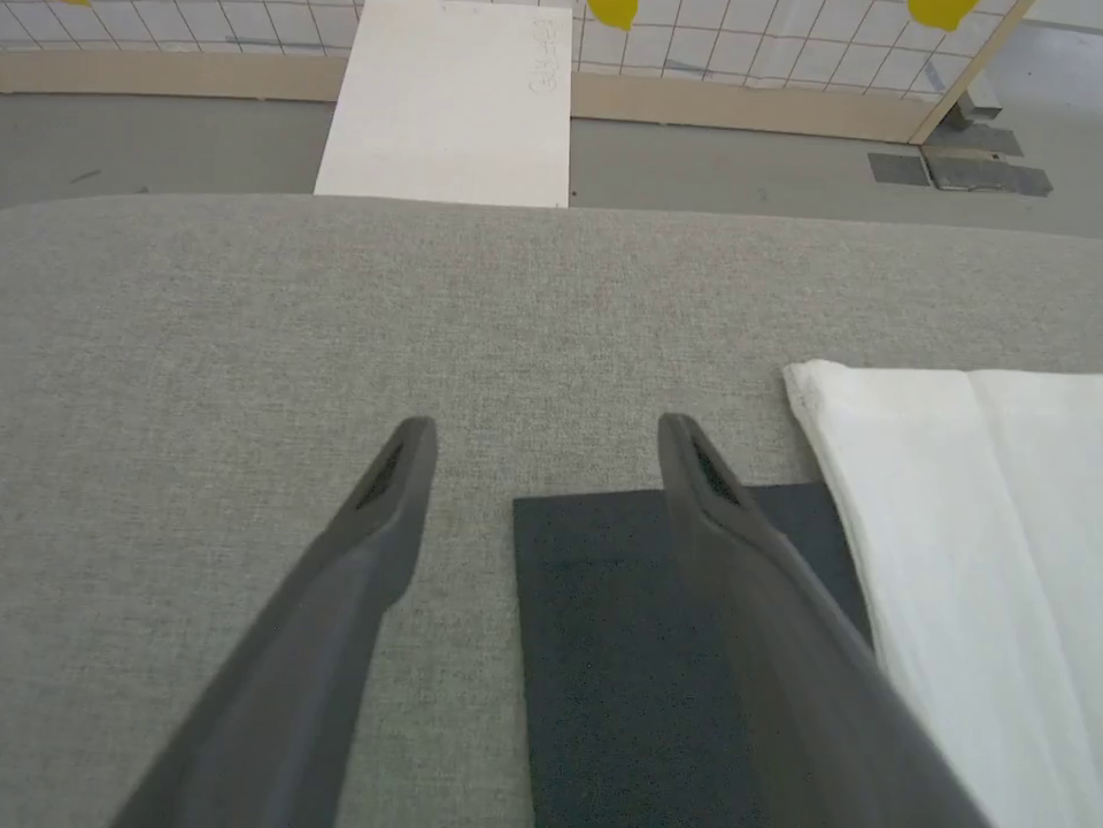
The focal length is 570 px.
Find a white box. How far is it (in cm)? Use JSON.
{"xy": [453, 104], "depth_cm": 49.7}
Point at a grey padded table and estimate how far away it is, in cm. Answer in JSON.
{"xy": [81, 459], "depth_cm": 16.2}
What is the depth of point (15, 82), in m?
0.652
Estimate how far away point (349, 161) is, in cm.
46.8
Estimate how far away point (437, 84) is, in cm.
50.6
